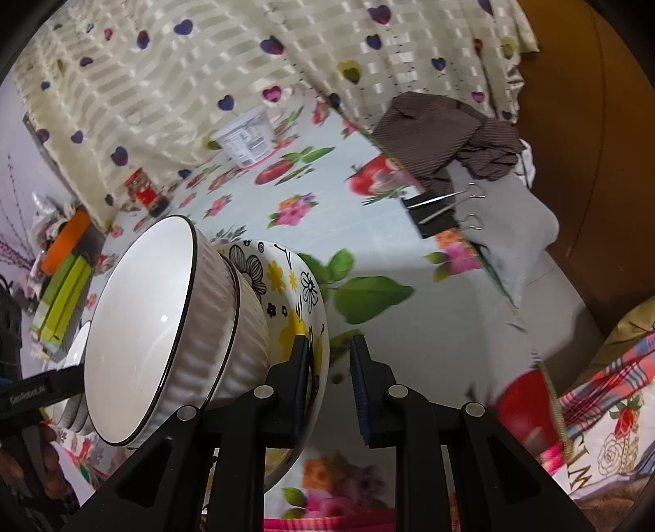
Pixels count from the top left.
Question: Order the black binder clip at (438, 216) and the white ribbed bowl at (142, 327) by distance to the camera: which is closest? Reply in plain English.
Answer: The nearer one is the white ribbed bowl.

Question: How far does the camera sit from the brown cloth at (447, 130)? Roughly is fine. Reply in plain English.
Answer: 47 centimetres from the camera.

Question: In this photo, does the white plastic tub at (245, 140) lie less than 15 centimetres from the point the shot was taken from? Return a boolean.
Answer: false

Question: How far does the camera sit from pixel (295, 120)? Roughly is fine. Reply in plain English.
Answer: The depth is 49 centimetres.

Question: In the actual world, the black binder clip at (438, 216) is how far from pixel (292, 81)? Roughly is fine. Reply in plain English.
Answer: That's roughly 60 centimetres.

Question: How far away from the viewer does pixel (370, 98) sit? Roughly is fine. Reply in plain English.
Answer: It's roughly 57 centimetres from the lens.

Question: What is the distance between the camera and pixel (157, 239)? Roughly is fine. Reply in plain English.
Answer: Pixel (157, 239) sits about 12 centimetres away.

